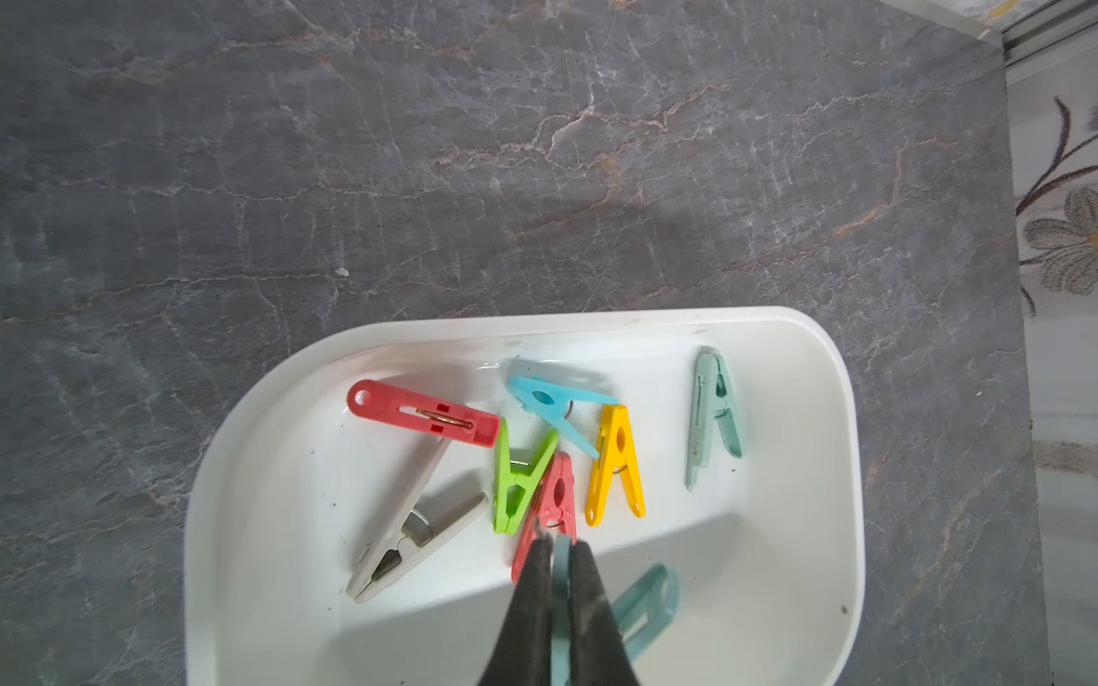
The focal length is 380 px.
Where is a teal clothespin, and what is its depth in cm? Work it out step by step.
Position in the image: (715, 406)
Opposite edges: (691, 420), (736, 424)
Size in pixels = sqrt((736 - 691)^2 + (424 - 420)^2) = 45 px
Physical size ≈ 2.6 cm
Depth = focal length * physical size / size in pixels = 380 * 2.6 / 45 = 22.0 cm
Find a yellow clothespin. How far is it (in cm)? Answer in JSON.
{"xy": [615, 461], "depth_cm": 18.7}
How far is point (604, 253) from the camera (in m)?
0.204
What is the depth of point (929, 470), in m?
0.310
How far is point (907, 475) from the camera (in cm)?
30.0
